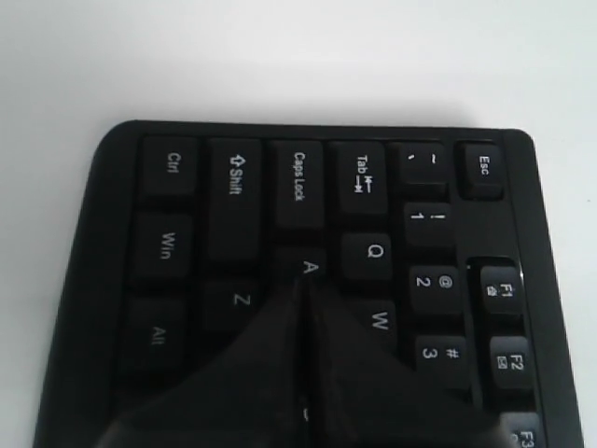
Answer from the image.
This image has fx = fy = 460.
[request] How long does the key at (235,193) measure from end to end?
Options: 0.02 m | 0.04 m | 0.01 m | 0.08 m
[reply] 0.04 m
[request] Is the key at (235,193) more than 0.03 m wide, edge to edge?
Options: Yes | No
[reply] No
[request] The keyboard at (420,219) and the key at (235,193): distance?
Options: 0.03 m | 0.05 m
[reply] 0.05 m
